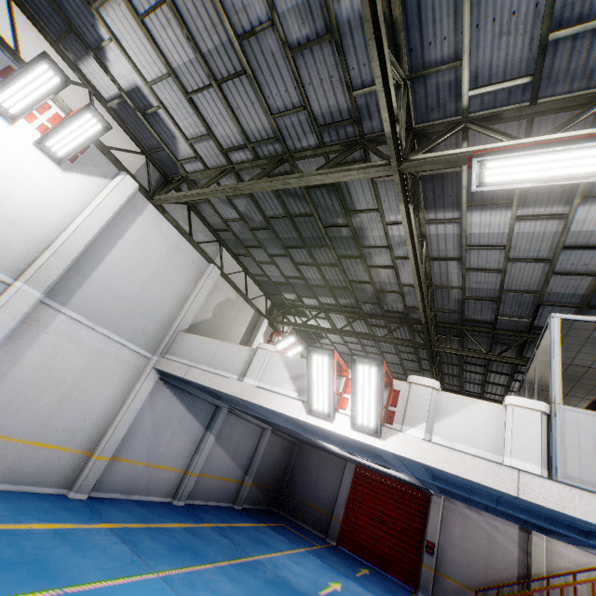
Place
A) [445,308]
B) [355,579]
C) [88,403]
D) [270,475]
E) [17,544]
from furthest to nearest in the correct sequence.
[270,475], [355,579], [445,308], [88,403], [17,544]

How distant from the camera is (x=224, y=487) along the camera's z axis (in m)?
13.4

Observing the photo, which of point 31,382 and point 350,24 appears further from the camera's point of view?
point 31,382

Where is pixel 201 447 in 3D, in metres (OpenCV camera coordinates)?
(-3.80, 5.89, 11.75)

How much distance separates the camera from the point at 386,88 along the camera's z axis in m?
4.34

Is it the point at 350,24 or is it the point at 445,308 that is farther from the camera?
the point at 445,308

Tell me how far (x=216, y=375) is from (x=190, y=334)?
2.30 meters

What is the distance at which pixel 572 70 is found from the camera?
4.33 meters

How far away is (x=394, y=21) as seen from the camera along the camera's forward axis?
4457 millimetres

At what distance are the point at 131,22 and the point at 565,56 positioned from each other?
770 cm

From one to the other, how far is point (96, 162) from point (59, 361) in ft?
17.4

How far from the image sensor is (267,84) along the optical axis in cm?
609

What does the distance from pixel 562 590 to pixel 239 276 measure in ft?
51.4

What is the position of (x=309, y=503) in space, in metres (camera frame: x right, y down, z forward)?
(0.64, 11.33, 16.44)

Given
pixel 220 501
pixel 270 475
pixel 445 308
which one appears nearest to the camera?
pixel 445 308

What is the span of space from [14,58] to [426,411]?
11.4 metres

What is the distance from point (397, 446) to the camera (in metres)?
5.62

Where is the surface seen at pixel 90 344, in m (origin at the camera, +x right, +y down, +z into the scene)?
(-5.73, 1.27, 8.23)

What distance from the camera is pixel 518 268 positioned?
777cm

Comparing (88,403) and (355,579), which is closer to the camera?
(88,403)

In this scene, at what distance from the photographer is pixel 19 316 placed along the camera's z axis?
6.73m

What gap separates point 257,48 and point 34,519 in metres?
10.6

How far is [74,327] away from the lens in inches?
309
